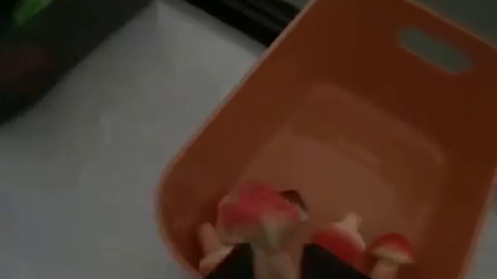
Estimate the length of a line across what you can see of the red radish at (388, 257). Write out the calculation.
True span ≈ 1.8 cm
Opposite edges: (373, 244), (398, 266)
Span in pixels = √((398 - 373)² + (266 - 244)²) = 33 px
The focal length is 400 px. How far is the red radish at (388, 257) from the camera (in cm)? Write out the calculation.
Distance = focal length × true span / span in pixels = 400 × 1.8 / 33 = 21.8 cm
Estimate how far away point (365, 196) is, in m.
0.258
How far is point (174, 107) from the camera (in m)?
0.273
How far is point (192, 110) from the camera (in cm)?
27.5
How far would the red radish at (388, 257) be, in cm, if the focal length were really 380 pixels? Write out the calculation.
Distance = focal length × true span / span in pixels = 380 × 1.8 / 33 = 20.7 cm
